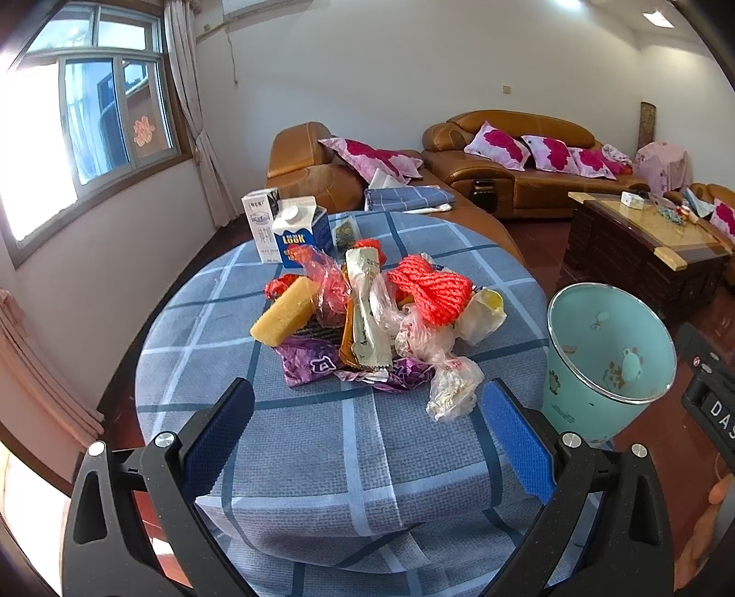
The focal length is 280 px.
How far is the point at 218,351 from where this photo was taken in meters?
0.32

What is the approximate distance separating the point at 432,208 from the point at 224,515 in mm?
1189

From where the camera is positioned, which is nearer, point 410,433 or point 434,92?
point 410,433

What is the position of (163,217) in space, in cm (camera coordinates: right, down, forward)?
(-143.7, -59.5, 155.0)

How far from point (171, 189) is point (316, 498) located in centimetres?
226.6

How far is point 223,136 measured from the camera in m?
2.07

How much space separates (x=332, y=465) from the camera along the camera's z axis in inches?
7.42

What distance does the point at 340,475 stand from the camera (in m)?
0.18

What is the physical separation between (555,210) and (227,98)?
297.1 centimetres

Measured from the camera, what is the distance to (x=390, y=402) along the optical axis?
235 millimetres

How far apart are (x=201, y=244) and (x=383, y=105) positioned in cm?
200.7

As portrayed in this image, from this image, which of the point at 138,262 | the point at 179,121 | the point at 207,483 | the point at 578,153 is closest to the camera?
the point at 207,483

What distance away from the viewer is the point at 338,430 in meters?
0.22

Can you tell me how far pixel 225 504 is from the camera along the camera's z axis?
0.16 m

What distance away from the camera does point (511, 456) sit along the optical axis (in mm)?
76

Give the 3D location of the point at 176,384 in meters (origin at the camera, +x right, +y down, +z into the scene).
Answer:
(-0.227, 0.097, 0.271)

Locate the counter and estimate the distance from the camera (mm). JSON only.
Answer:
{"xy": [322, 450], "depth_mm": 201}

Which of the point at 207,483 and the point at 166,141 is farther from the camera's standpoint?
the point at 166,141
